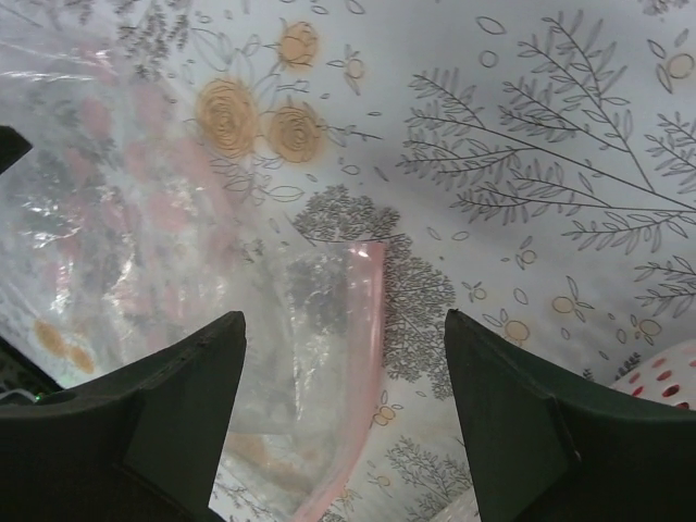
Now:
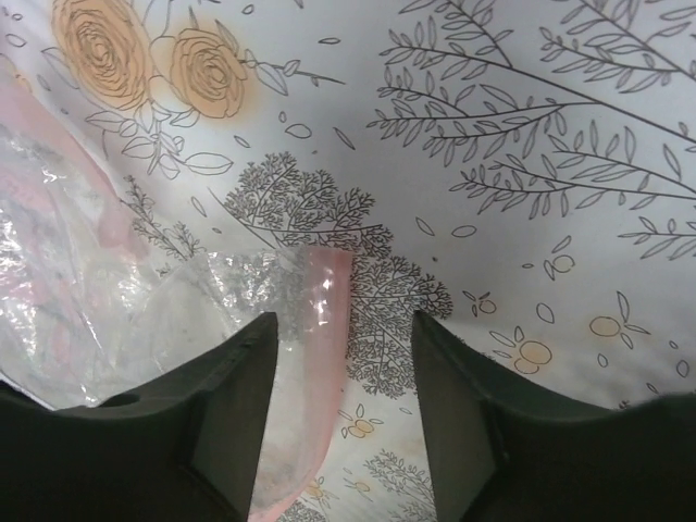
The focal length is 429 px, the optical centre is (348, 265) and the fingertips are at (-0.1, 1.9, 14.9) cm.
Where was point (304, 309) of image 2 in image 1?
[345, 304]
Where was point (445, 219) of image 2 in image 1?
[447, 227]
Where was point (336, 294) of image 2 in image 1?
[370, 290]
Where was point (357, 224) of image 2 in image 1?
[387, 234]
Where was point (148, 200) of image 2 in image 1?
[237, 222]
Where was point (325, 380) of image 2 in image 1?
[361, 369]
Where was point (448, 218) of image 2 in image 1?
[449, 226]
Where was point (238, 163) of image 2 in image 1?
[307, 193]
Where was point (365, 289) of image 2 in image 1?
[392, 285]
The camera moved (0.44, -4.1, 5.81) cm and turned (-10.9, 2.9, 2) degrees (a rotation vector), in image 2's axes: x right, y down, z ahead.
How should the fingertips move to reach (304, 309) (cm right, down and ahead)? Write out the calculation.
Match in image 1: (345, 304)
Lens distortion: small
Corrected for the turn = (345, 304) rotated by (10.9, -2.9, -2) degrees = (323, 223)
Parallax in y = 223 − 309 = -86 px
Pixels from centre = 223 − 265 = -42 px
Depth = (focal length × move down − pixels from centre × move ahead) / parallax = (429 × (-4.1) − (-42) × 5.81) / (-86) = (-1758.9 − (-244.02)) / (-86) = -1514.88 / (-86) = 17.6 cm
Right of the camera = (x − centre x) × depth / focal length = (304 − 348) × 17.6 / 429 = -1.8 cm
Down from the camera = (y − centre y) × depth / focal length = (309 − 265) × 17.6 / 429 = 1.8 cm
Offset = (right, down, depth) − fingertips = (-1.8, 1.8, 17.6) − (-0.1, 1.9, 14.9) = (-1.7, -0.1, 2.7) cm
If I closed now, would that point be between the fingertips? no
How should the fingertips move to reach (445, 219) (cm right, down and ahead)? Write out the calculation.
Match in image 1: (447, 227)
Lens distortion: small
Corrected for the turn = (447, 227) rotated by (10.9, -2.9, -2) degrees = (425, 140)
Parallax in y = 140 − 219 = -79 px
Pixels from centre = 140 − 265 = -125 px
Depth = (focal length × move down − pixels from centre × move ahead) / parallax = (429 × (-4.1) − (-125) × 5.81) / (-79) = (-1758.9 − (-726.25)) / (-79) = -1032.65 / (-79) = 13.1 cm
Right of the camera = (x − centre x) × depth / focal length = (445 − 348) × 13.1 / 429 = 3.0 cm
Down from the camera = (y − centre y) × depth / focal length = (219 − 265) × 13.1 / 429 = -1.4 cm
Offset = (right, down, depth) − fingertips = (3.0, -1.4, 13.1) − (-0.1, 1.9, 14.9) = (3.1, -3.3, -1.8) cm
If I closed now, would that point be between the fingertips? no
